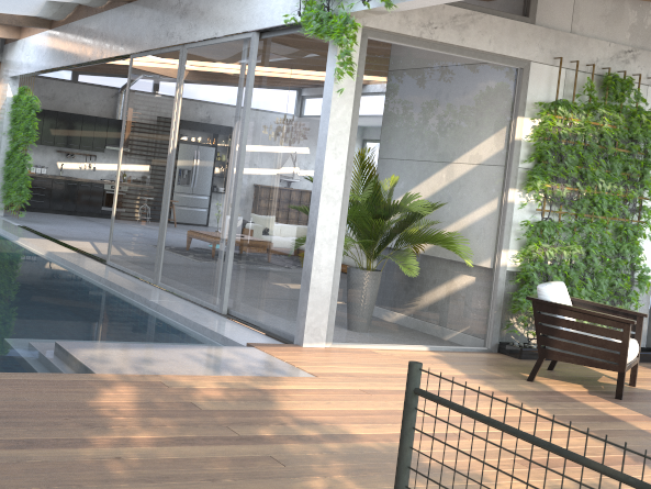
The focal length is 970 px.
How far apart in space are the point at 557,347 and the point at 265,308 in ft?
8.45

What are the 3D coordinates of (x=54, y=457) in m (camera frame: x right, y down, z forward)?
(-1.19, 0.93, 4.26)

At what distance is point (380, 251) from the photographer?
327 inches

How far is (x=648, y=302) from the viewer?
33.0 ft

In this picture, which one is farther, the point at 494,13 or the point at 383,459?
the point at 494,13

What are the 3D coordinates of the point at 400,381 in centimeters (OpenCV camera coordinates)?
(52, 97, 702)

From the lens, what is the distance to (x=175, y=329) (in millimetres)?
8555

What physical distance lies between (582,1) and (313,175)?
10.3 feet

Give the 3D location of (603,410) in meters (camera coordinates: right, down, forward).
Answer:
(1.91, 1.14, 6.96)

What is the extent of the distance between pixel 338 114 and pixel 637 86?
3.39 meters

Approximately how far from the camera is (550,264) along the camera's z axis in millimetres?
9076

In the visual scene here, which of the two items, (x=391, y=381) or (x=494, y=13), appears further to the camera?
(x=494, y=13)

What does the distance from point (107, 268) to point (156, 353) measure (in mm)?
5338

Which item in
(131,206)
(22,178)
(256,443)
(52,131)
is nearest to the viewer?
(256,443)

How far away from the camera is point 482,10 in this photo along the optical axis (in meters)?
8.52

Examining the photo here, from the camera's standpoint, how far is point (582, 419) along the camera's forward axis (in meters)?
6.57

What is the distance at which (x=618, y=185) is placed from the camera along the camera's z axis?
30.4ft

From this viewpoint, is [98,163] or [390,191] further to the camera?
[98,163]

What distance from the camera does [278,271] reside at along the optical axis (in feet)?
28.2

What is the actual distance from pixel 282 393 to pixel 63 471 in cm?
220

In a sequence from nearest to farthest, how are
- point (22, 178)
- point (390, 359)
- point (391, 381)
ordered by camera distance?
point (391, 381)
point (390, 359)
point (22, 178)

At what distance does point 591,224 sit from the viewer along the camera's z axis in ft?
30.0

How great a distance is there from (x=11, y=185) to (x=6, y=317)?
10.6m
